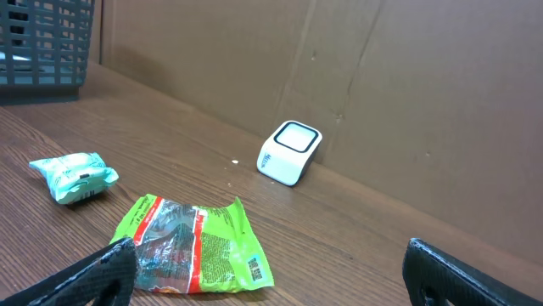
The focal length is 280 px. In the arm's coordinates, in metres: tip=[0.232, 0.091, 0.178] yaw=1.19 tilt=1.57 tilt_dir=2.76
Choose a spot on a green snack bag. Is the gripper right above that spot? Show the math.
Green snack bag: pixel (198, 249)
Spot straight below the gripper: below the picture
Gap right in the picture ~ -0.035 m
Gap up in the picture ~ 0.149 m
Picture right, in the arm's axes = (cos(yaw), sin(yaw)) = (cos(1.19), sin(1.19)) = (0.372, 0.928)
Picture up, in the arm's axes = (-sin(yaw), cos(yaw)) = (-0.928, 0.372)
Move = gap right * picture right + gap up * picture up = -0.035 * (0.372, 0.928) + 0.149 * (-0.928, 0.372) = (-0.151, 0.023) m
Target = tip + move = (0.232, 0.091) + (-0.151, 0.023) = (0.081, 0.114) m
Length of the move = sqrt((-0.151)**2 + 0.023**2) = 0.153 m
Lined up (within 0.02 m)? 0.153 >= 0.02, so no
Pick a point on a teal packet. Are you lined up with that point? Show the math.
Teal packet: pixel (78, 174)
Spot straight below the gripper: below the picture
Gap right in the picture ~ -0.197 m
Gap up in the picture ~ 0.211 m
Picture right, in the arm's axes = (cos(yaw), sin(yaw)) = (cos(1.19), sin(1.19)) = (0.372, 0.928)
Picture up, in the arm's axes = (-sin(yaw), cos(yaw)) = (-0.928, 0.372)
Move = gap right * picture right + gap up * picture up = -0.197 * (0.372, 0.928) + 0.211 * (-0.928, 0.372) = (-0.269, -0.104) m
Target = tip + move = (0.232, 0.091) + (-0.269, -0.104) = (-0.037, -0.013) m
Length of the move = sqrt((-0.269)**2 + (-0.104)**2) = 0.288 m
Lined up (within 0.02 m)? 0.288 >= 0.02, so no
